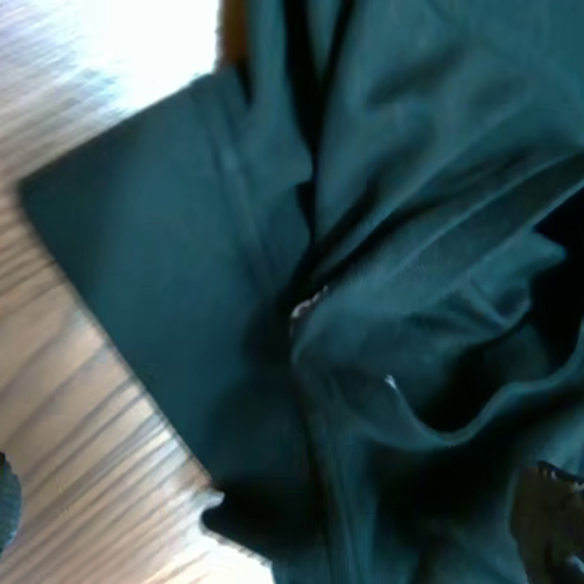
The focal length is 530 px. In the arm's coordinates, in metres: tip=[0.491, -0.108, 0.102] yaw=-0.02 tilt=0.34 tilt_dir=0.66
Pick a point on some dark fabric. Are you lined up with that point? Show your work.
Dark fabric: pixel (412, 245)
Spot straight below the gripper: (188, 322)
Gap right in the image: about 0.068 m
Gap up in the image: about 0.030 m
Image right, in the arm's axes = (cos(yaw), sin(yaw)) = (cos(-0.02), sin(-0.02)) = (1.000, -0.020)
Image up, in the arm's axes = (-sin(yaw), cos(yaw)) = (0.020, 1.000)
Move = gap right * image right + gap up * image up = 0.068 * (1.000, -0.020) + 0.030 * (0.020, 1.000) = (0.069, 0.029) m
Goal = tip + move = (0.491, -0.108) + (0.069, 0.029) = (0.560, -0.079) m
Distance to move = sqrt(0.069^2 + 0.029^2) = 0.075 m
Lined up (within 0.02 m)? 0.075 >= 0.02, so no
